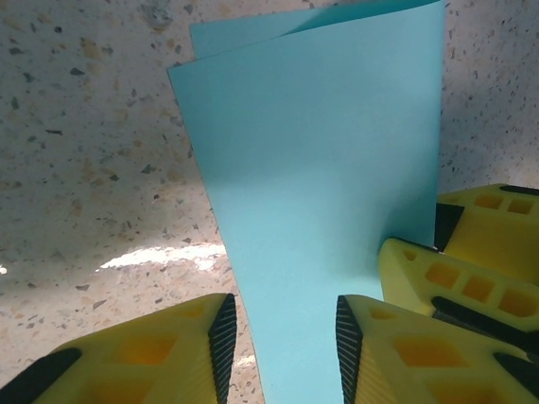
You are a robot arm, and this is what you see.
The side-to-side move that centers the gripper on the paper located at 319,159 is 0.4 inches right.
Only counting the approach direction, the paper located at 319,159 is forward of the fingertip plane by 2.0 inches.
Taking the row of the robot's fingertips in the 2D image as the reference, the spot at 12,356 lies below it.
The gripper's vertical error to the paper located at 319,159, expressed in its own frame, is 0.8 inches up.
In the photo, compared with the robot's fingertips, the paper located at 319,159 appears higher.
